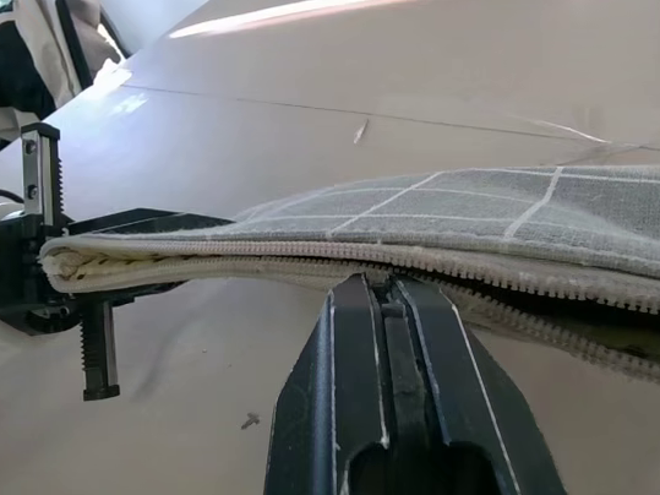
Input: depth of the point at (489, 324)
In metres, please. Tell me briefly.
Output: Close to 0.093 m.
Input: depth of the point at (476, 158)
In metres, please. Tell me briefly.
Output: Close to 0.268 m.
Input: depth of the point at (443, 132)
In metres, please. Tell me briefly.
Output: Close to 0.295 m.
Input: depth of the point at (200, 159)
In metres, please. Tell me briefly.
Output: Close to 0.395 m.
